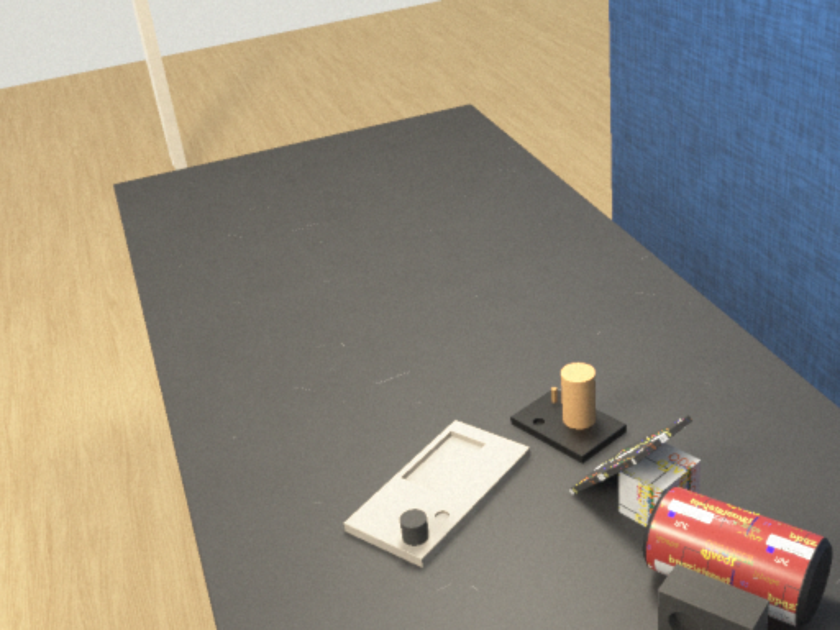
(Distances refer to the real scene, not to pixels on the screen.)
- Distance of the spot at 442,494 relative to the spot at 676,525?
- 215mm.
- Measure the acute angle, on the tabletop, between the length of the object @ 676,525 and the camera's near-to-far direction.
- 50 deg.
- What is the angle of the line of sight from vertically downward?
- 59 deg.
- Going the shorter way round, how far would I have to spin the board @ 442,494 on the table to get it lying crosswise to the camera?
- 53 deg.
